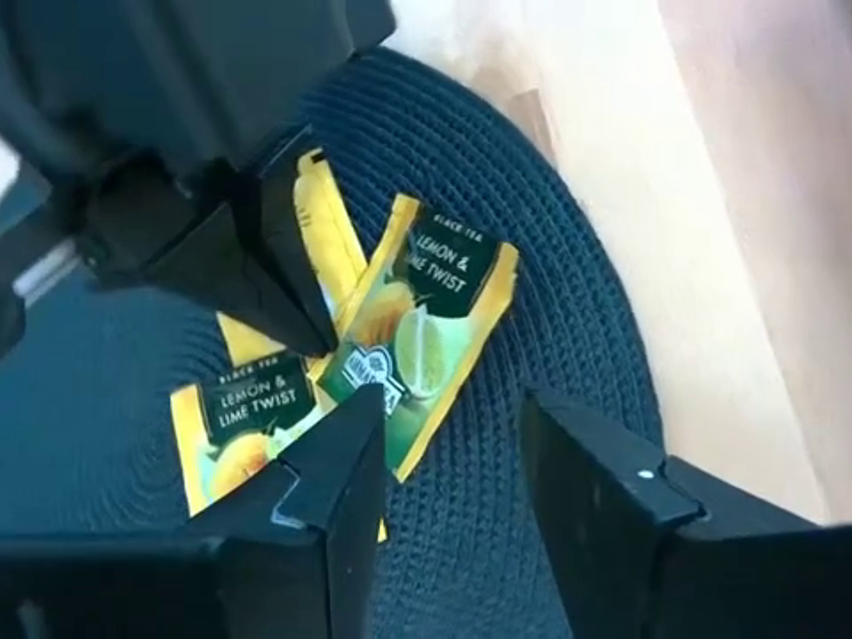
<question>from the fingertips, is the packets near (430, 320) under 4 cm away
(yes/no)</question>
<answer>no</answer>
